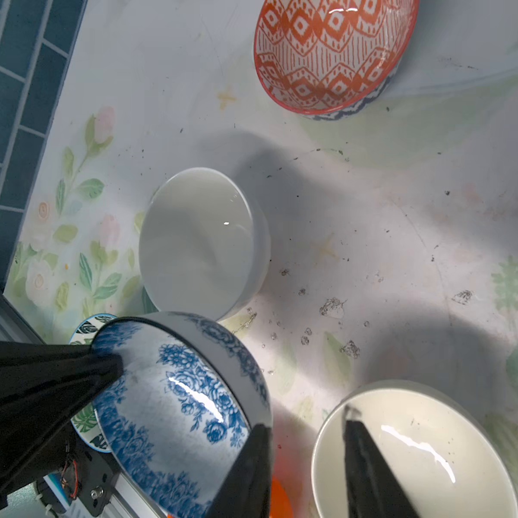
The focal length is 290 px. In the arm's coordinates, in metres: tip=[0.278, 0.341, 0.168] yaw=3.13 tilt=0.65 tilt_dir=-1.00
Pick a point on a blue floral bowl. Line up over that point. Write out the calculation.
Blue floral bowl: at (185, 403)
Where the gripper would land: (374, 347)
Offset right in the image ≈ -0.106 m
Offset up in the image ≈ -0.025 m
Image right, in the arm's axes = (cos(yaw), sin(yaw)) = (cos(3.13), sin(3.13)) = (-1.000, 0.012)
Image up, in the arm's axes = (-sin(yaw), cos(yaw)) = (-0.012, -1.000)
Move = offset right × image right + offset up × image up = -0.106 × (-1.000, 0.012) + (-0.025) × (-0.012, -1.000) = (0.106, 0.024) m
Target = tip + move = (0.278, 0.341) + (0.106, 0.024) = (0.384, 0.365) m
Distance to move = √(0.106² + 0.024²) = 0.109 m
Lined up before the move (within 0.02 m)? 0.109 ≥ 0.02, so no
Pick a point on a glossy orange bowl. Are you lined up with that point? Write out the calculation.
Glossy orange bowl: at (329, 47)
Where the gripper would land: (374, 347)
Offset right in the image ≈ -0.033 m
Offset up in the image ≈ 0.238 m
Image right, in the arm's axes = (cos(yaw), sin(yaw)) = (cos(3.13), sin(3.13)) = (-1.000, 0.012)
Image up, in the arm's axes = (-sin(yaw), cos(yaw)) = (-0.012, -1.000)
Move = offset right × image right + offset up × image up = -0.033 × (-1.000, 0.012) + 0.238 × (-0.012, -1.000) = (0.030, -0.238) m
Target = tip + move = (0.278, 0.341) + (0.030, -0.238) = (0.308, 0.103) m
Distance to move = √(0.030² + (-0.238)²) = 0.240 m
Lined up (within 0.02 m)? 0.240 ≥ 0.02, so no
